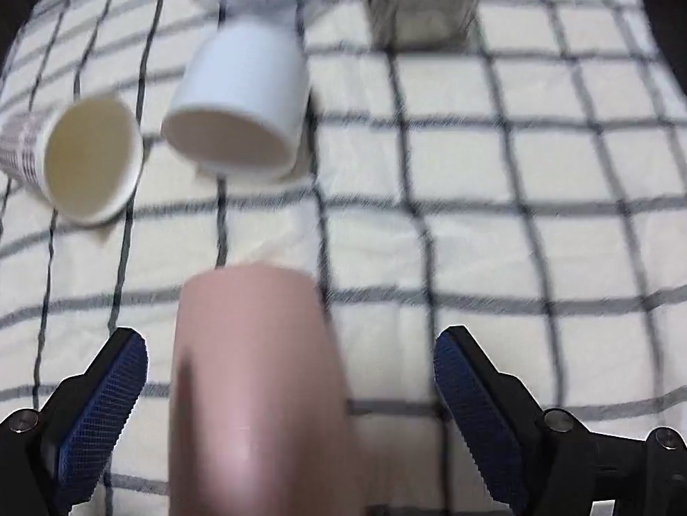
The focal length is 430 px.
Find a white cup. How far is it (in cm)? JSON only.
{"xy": [239, 106], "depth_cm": 17.3}
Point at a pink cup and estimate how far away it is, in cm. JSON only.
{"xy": [266, 476], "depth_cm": 11.0}
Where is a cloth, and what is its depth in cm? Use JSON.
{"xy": [535, 190], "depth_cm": 19.2}
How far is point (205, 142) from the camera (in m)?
0.20
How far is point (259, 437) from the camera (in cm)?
11.6
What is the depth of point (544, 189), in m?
0.19
